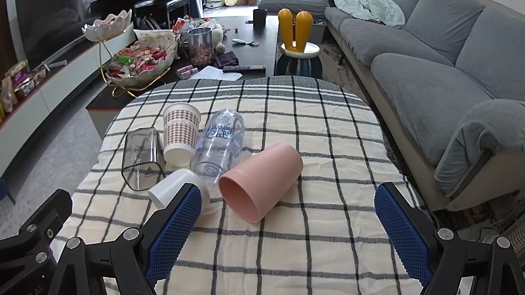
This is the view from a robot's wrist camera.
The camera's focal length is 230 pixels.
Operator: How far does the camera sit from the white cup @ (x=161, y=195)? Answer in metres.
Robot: Roughly 0.239 m
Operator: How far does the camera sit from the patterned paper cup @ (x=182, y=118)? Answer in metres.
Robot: Roughly 0.365 m
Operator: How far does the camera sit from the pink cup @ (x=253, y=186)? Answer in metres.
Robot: Roughly 0.263 m
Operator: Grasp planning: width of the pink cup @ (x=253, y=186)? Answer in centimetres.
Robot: Roughly 6.5 cm
